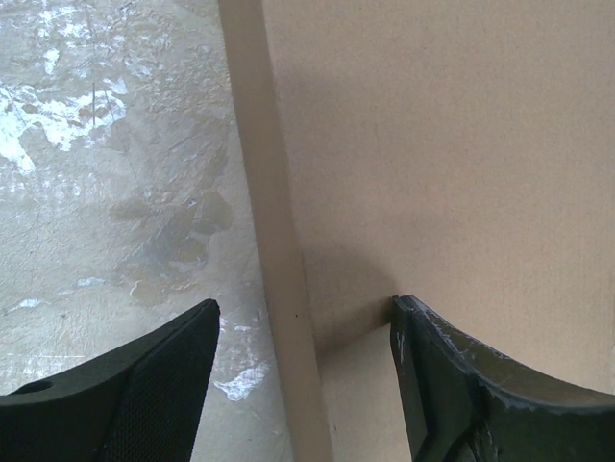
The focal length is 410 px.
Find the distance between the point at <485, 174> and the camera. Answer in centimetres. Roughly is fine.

15

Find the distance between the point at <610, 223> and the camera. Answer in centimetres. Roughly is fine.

18

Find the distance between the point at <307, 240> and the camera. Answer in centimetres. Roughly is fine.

13

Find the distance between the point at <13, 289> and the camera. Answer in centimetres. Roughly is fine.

16

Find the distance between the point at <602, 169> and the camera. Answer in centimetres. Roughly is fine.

18

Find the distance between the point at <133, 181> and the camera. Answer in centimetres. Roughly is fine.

17

